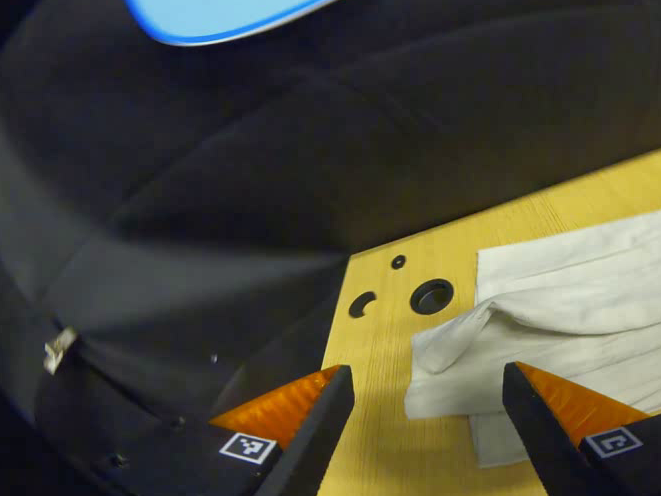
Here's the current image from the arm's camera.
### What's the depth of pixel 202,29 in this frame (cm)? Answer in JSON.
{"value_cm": 19.8}

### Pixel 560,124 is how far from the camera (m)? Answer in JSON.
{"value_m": 0.231}

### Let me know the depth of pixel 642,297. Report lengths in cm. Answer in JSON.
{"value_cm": 16.3}

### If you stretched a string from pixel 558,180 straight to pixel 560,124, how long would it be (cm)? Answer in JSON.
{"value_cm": 8.9}

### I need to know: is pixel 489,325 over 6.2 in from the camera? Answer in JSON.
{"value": true}

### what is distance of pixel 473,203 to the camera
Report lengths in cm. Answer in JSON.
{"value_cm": 34.3}

